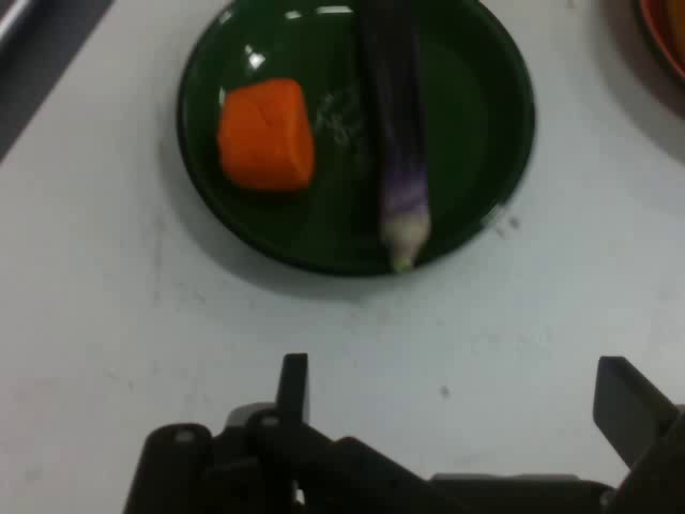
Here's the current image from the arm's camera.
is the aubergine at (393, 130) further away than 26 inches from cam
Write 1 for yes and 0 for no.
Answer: 0
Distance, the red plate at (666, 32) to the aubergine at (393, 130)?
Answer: 8.2 inches
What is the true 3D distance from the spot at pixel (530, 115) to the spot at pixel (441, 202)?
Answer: 3.0 inches
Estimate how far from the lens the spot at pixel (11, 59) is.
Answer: 17.4 inches
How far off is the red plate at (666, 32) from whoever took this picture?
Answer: 17.1 inches
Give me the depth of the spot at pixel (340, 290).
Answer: 15.4 inches
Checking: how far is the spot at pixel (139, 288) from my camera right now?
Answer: 15.5 inches
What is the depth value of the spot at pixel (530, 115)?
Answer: 15.7 inches
